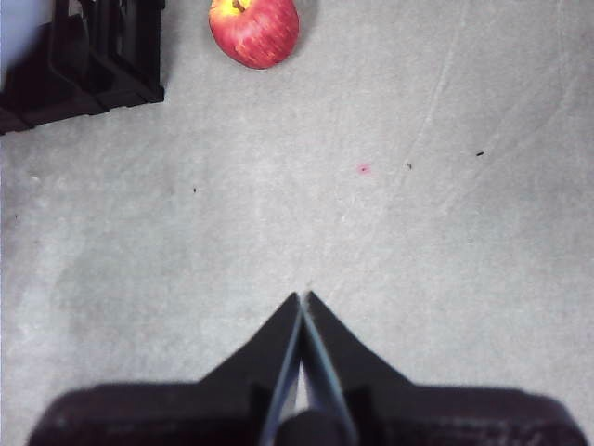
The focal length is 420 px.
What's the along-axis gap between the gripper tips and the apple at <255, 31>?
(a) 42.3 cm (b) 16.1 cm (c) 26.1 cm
c
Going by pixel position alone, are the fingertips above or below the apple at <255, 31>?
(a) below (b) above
a
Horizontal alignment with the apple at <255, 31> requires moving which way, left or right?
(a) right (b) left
b
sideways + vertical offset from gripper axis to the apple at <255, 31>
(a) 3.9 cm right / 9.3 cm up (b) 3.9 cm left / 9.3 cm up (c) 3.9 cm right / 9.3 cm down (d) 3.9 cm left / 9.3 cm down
b
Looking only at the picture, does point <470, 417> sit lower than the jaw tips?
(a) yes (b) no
a
